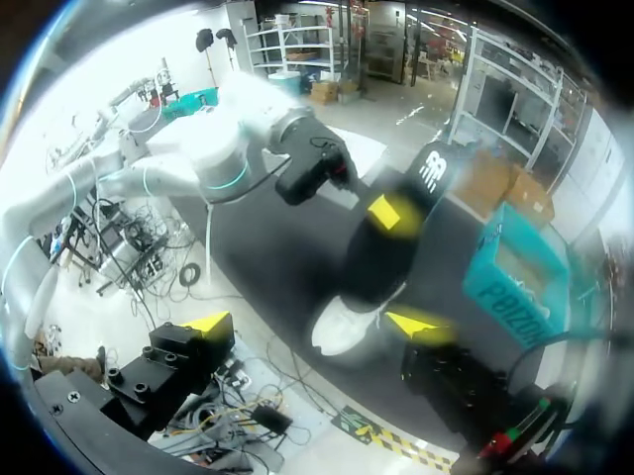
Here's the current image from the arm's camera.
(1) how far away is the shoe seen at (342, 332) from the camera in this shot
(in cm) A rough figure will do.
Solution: about 39 centimetres
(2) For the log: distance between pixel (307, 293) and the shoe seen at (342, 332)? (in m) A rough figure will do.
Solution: about 0.15 metres
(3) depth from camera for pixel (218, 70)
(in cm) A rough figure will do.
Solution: about 305 centimetres
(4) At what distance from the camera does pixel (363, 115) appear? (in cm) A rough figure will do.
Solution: about 264 centimetres
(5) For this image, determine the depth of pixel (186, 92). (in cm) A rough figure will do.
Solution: about 285 centimetres
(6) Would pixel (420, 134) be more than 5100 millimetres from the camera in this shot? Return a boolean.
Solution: false
